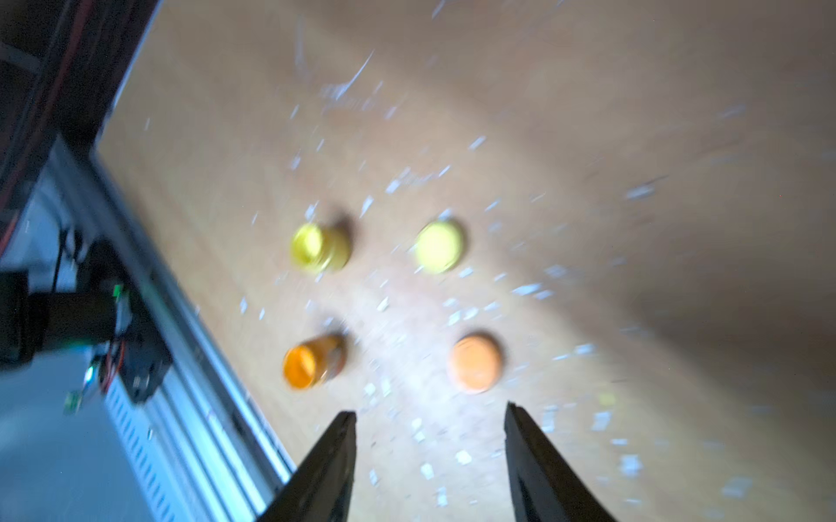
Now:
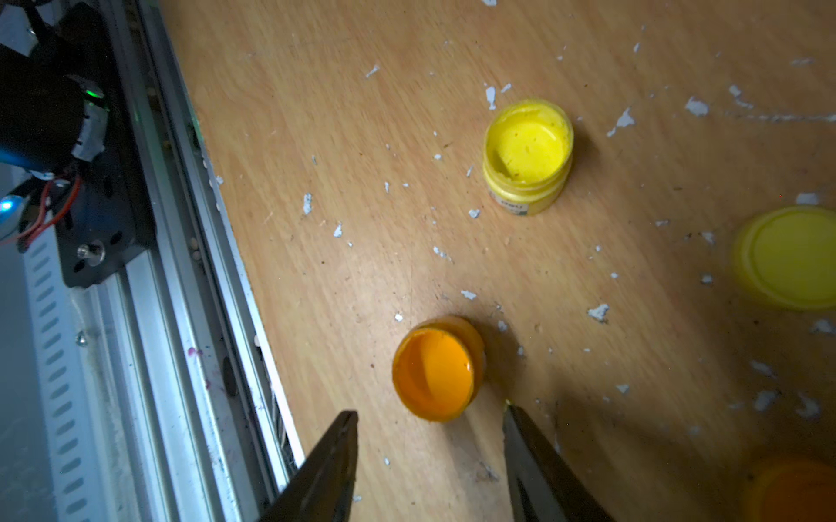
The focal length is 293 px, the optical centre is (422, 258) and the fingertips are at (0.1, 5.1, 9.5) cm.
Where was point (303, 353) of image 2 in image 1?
[264, 388]
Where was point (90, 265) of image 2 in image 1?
[143, 388]
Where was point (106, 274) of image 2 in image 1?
[153, 390]
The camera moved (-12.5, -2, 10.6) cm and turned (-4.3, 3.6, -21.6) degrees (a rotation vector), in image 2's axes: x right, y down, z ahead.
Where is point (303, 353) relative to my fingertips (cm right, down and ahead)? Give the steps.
In image 1: (264, 388)
Lens distortion: small
With the camera's turn undone = (264, 388) rotated by (4.3, -3.6, 21.6) degrees = (210, 297)
Shift in x = 210 − 303 = -93 px
Pixels from centre = 210 − 422 = -212 px
Depth = (focal length × move right − pixels from centre × move ahead) / shift = (293 × (-12.5) − (-212) × 10.6) / (-93) = (-3662.5 − (-2247.2)) / (-93) = -1415.3 / (-93) = 15.2 cm
Right of the camera ≈ -6.2 cm
Down from the camera ≈ 4.6 cm
Offset = (right, down, depth) − fingertips = (-6.2, 4.6, 15.2) − (0.1, 5.1, 9.5) = (-6.3, -0.5, 5.7) cm
Between the fingers? no
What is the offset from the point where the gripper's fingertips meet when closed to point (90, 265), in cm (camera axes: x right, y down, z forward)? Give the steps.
In image 1: (143, 388)
Lens distortion: small, but non-square pixels can throw off triangulation
Depth ≈ 18.8 cm
Right of the camera = (x − centre x) × depth / focal length = (90 − 422) × 18.8 / 293 = -21.3 cm
Down from the camera = (y − centre y) × depth / focal length = (265 − 258) × 18.8 / 293 = 0.4 cm
Offset = (right, down, depth) − fingertips = (-21.3, 0.4, 18.8) − (0.1, 5.1, 9.5) = (-21.4, -4.7, 9.3) cm
Between the fingers? no
